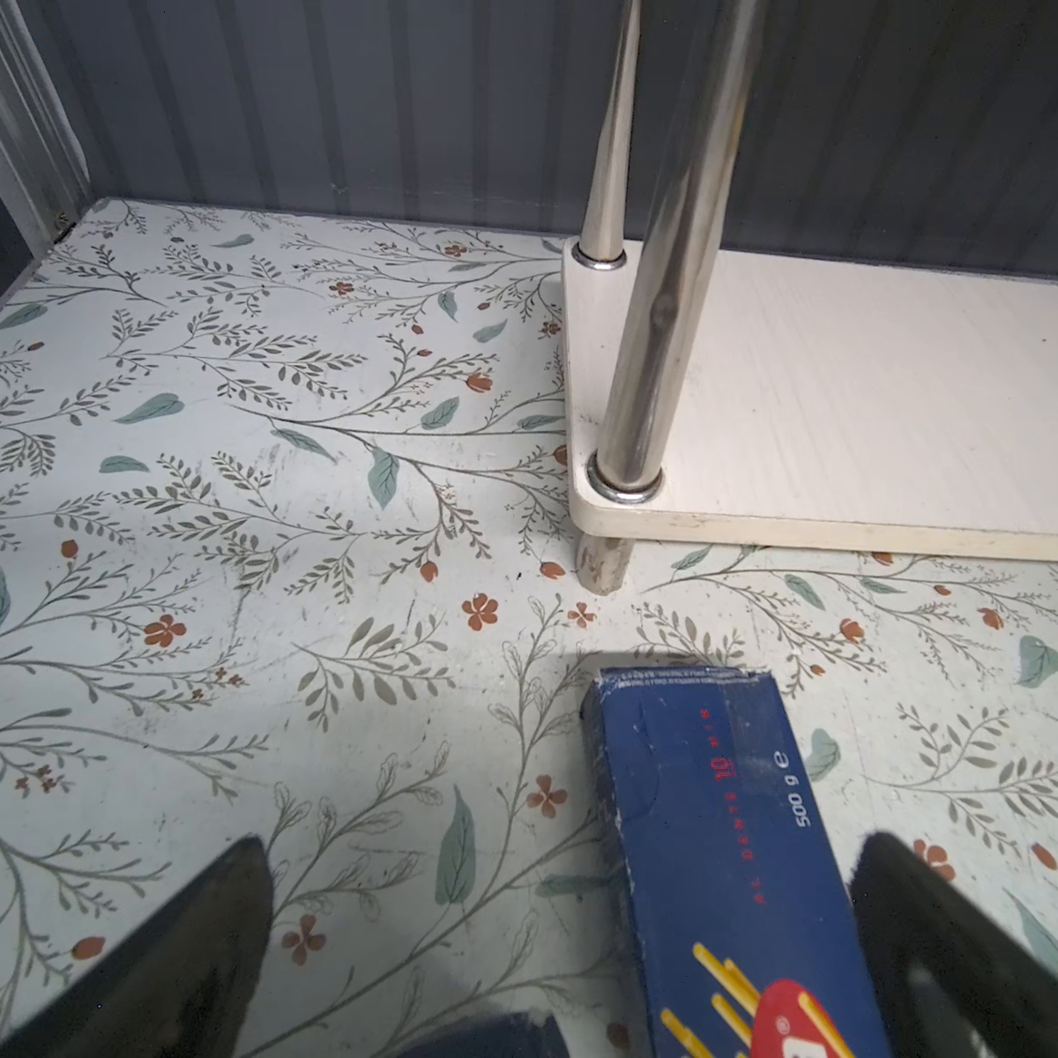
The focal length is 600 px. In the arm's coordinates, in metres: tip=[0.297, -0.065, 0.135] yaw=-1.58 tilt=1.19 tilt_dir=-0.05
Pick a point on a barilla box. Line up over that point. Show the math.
Barilla box: pixel (752, 967)
Spot straight below the gripper: (521, 982)
Error right in the image ≈ 0.062 m
Error up in the image ≈ 0.000 m
Image right, in the arm's axes = (cos(yaw), sin(yaw)) = (cos(-1.58), sin(-1.58)) = (-0.009, -1.000)
Image up, in the arm's axes = (-sin(yaw), cos(yaw)) = (1.000, -0.009)
Move = error right × image right + error up × image up = 0.062 × (-0.009, -1.000) + 0.000 × (1.000, -0.009) = (-0.001, -0.062) m
Goal = tip + move = (0.297, -0.065) + (-0.001, -0.062) = (0.296, -0.127) m
Distance to move = √((-0.001)² + (-0.062)²) = 0.062 m
Lined up before moving (within 0.02 m)? 0.062 ≥ 0.02, so no
